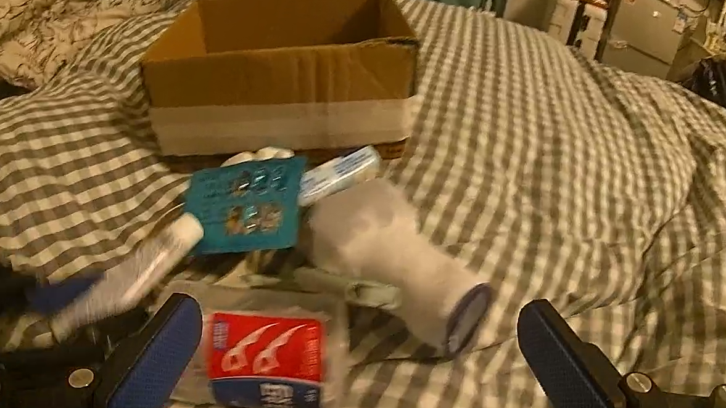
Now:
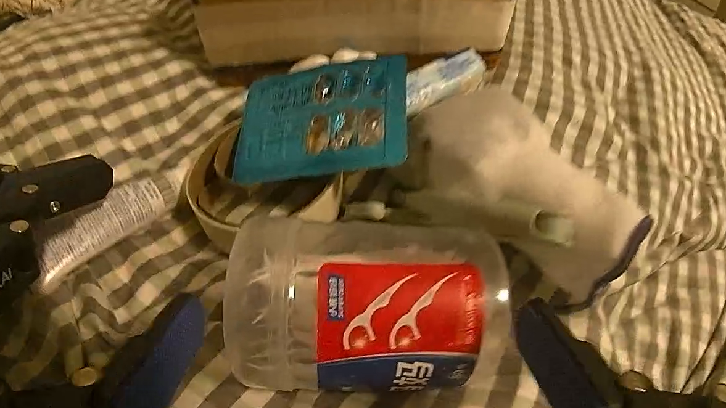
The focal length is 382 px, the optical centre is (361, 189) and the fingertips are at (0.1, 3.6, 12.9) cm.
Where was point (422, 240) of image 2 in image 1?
[296, 302]
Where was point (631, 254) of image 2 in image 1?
[476, 315]
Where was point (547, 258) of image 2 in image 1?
[407, 320]
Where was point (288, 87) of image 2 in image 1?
[217, 180]
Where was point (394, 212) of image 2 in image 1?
[281, 282]
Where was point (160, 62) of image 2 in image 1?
[122, 149]
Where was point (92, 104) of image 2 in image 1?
[69, 182]
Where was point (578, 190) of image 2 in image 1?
[422, 265]
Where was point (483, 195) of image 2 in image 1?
[346, 270]
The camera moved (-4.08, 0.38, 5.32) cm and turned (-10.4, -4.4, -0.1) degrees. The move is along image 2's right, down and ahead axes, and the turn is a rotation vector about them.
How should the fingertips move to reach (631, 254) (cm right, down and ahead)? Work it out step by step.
Same point in image 1: (476, 315)
Lens distortion: too large to triangulate
Depth ≈ 11.1 cm
Right of the camera ≈ 9.8 cm
Down from the camera ≈ 2.4 cm
Offset = (right, down, depth) - fingertips = (9.8, 2.4, 11.1) - (0.1, 3.6, 12.9) = (9.7, -1.2, -1.8) cm
If I closed now, would that point be between the fingertips? no
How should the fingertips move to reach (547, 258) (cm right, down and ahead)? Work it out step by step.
Same point in image 1: (407, 320)
Lens distortion: too large to triangulate
Depth ≈ 14.1 cm
Right of the camera ≈ 7.6 cm
Down from the camera ≈ 2.8 cm
Offset = (right, down, depth) - fingertips = (7.6, 2.8, 14.1) - (0.1, 3.6, 12.9) = (7.5, -0.8, 1.2) cm
If I closed now, would that point be between the fingertips? no
